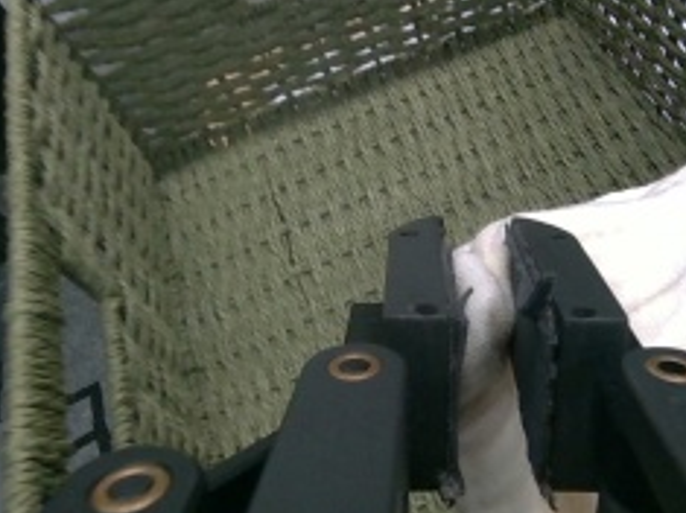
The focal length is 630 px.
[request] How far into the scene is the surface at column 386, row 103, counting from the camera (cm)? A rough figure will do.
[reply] 35 cm.
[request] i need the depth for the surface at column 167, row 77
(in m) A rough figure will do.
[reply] 0.34 m.
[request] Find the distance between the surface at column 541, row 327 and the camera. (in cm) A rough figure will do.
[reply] 9 cm.
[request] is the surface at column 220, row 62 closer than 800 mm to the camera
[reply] Yes.
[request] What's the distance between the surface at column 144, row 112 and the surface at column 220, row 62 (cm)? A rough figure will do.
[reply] 5 cm.
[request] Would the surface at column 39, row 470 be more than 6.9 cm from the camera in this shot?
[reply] Yes.
